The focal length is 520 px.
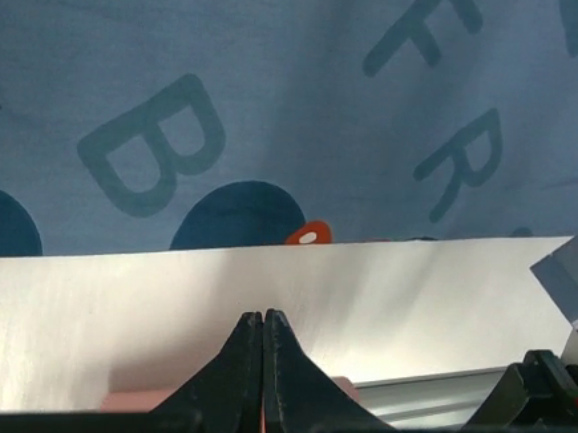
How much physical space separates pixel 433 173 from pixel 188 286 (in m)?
0.147

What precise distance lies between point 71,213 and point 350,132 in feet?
0.434

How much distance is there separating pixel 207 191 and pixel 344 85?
7.8cm

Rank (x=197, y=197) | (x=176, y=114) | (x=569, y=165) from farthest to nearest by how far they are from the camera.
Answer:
1. (x=569, y=165)
2. (x=197, y=197)
3. (x=176, y=114)

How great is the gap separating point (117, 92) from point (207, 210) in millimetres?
68

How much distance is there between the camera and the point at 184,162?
22.2 centimetres

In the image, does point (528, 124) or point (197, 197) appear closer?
point (197, 197)

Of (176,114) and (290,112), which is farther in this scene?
(290,112)

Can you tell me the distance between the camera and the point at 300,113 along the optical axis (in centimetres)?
23.6

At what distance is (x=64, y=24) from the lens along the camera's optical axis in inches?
6.90

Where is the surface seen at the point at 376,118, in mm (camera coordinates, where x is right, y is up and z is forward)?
(42, 47, 257)

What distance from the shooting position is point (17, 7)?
0.167 meters

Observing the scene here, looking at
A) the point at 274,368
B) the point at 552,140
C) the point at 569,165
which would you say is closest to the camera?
the point at 274,368

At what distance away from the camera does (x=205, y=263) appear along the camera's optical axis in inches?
10.02

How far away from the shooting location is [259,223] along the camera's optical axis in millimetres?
256

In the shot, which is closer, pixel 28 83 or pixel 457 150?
pixel 28 83

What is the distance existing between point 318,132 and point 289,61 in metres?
0.038

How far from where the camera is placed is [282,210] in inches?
10.14

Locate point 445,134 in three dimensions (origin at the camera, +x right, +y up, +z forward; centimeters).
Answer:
(8.2, 4.3, 28.3)

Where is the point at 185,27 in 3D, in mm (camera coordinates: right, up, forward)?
(-39, 70, 195)

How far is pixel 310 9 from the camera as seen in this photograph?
21.4 centimetres

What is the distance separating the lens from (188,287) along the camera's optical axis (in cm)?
25.8

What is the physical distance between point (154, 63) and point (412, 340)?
271 millimetres
